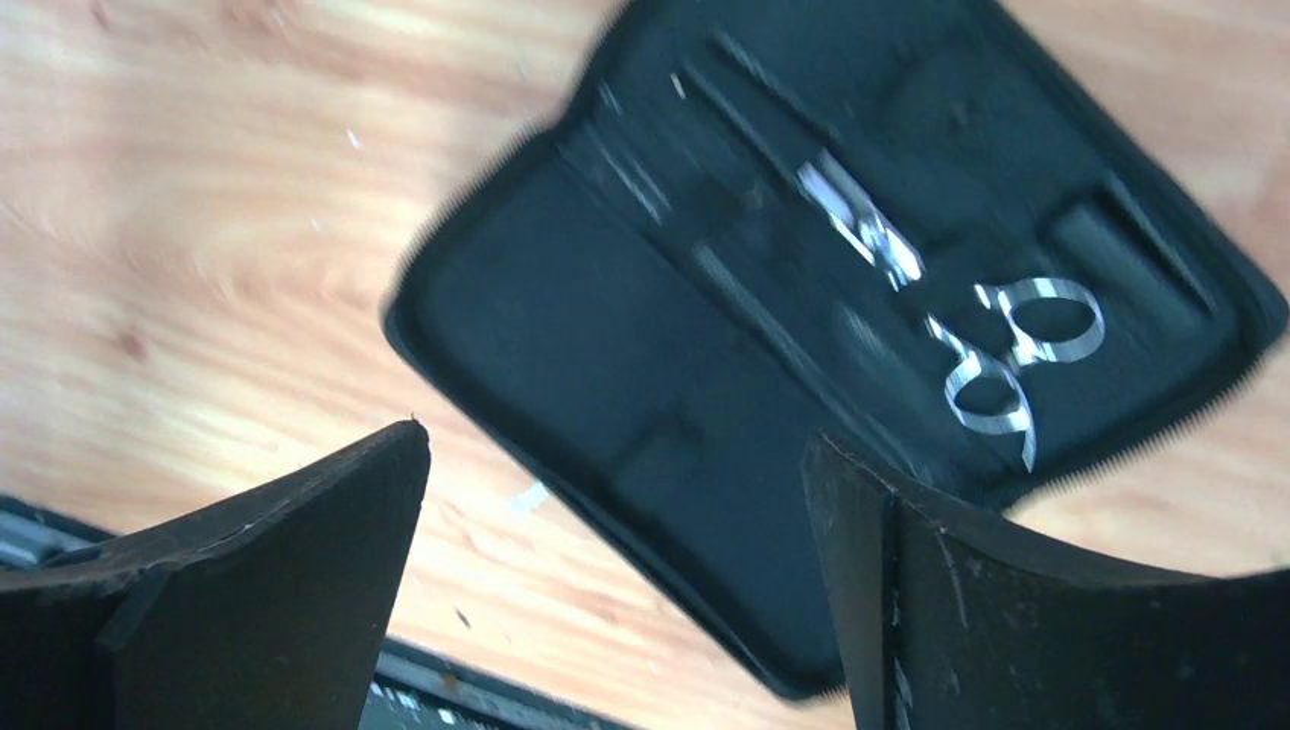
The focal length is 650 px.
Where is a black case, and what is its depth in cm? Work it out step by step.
Location: (647, 312)
Endpoints: (615, 547), (1053, 63)
Apparent size = √((1053 - 615)² + (547 - 63)²) = 653 px
True size ≈ 22.9 cm
Distance = focal length × true size / apparent size = 650 × 22.9 / 653 = 22.8 cm
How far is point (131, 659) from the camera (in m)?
0.063
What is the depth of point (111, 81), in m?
0.267
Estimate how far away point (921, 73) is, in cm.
20.4
